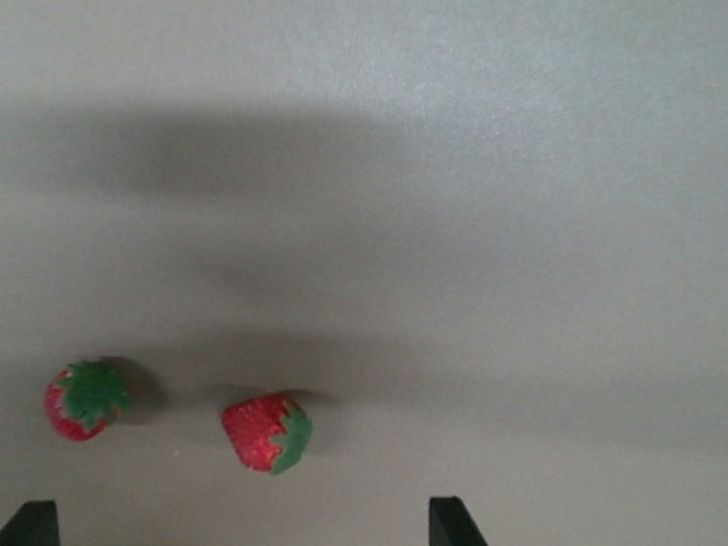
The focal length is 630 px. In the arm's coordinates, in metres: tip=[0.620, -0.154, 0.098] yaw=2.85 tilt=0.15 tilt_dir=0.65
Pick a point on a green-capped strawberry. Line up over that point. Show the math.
Green-capped strawberry: pixel (85, 396)
Spot straight below the gripper: (280, 356)
Offset right in the picture ≈ -0.080 m
Offset up in the picture ≈ -0.012 m
Picture right, in the arm's axes = (cos(yaw), sin(yaw)) = (cos(2.85), sin(2.85)) = (-0.958, 0.287)
Picture up, in the arm's axes = (-sin(yaw), cos(yaw)) = (-0.287, -0.958)
Move = offset right × picture right + offset up × picture up = -0.080 × (-0.958, 0.287) + (-0.012) × (-0.287, -0.958) = (0.080, -0.011) m
New position = tip + move = (0.620, -0.154) + (0.080, -0.011) = (0.700, -0.165) m
Length of the move = √(0.080² + (-0.011)²) = 0.081 m
Lined up before moving (within 0.02 m)? 0.081 ≥ 0.02, so no
